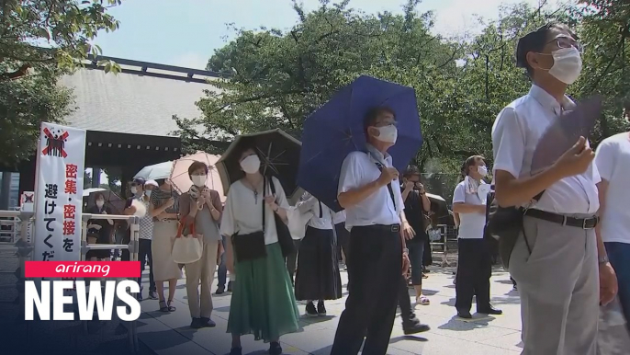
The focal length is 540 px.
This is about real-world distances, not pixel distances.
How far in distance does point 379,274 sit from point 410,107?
135 centimetres

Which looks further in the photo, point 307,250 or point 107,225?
point 107,225

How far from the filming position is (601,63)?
9781 mm

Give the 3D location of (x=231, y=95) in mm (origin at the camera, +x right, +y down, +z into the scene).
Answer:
(-2360, -2333, 15469)

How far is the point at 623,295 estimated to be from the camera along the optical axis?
315 cm

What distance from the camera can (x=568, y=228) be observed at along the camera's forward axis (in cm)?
228

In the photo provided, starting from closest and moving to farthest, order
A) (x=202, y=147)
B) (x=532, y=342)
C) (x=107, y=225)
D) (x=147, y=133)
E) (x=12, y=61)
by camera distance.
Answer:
(x=532, y=342)
(x=107, y=225)
(x=12, y=61)
(x=202, y=147)
(x=147, y=133)

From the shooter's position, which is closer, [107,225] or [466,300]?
[466,300]

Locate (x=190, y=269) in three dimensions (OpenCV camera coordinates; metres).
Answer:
(-1.37, 1.01, 6.00)

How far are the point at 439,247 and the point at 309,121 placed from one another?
14.7 m

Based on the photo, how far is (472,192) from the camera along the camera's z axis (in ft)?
19.8

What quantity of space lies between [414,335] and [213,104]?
11.8m

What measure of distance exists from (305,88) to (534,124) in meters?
12.0

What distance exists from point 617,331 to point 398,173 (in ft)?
4.99

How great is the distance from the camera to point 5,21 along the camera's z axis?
942cm

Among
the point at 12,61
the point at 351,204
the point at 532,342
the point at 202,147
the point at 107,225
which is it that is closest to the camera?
the point at 532,342

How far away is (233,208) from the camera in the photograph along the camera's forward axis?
466 centimetres

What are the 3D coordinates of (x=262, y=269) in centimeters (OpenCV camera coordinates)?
(-44, 77, 459)

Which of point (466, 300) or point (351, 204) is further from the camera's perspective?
point (466, 300)

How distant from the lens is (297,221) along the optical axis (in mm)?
5711

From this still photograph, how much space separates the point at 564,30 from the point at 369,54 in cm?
1225

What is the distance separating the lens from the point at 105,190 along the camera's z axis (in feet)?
32.9

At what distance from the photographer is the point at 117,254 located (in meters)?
11.1
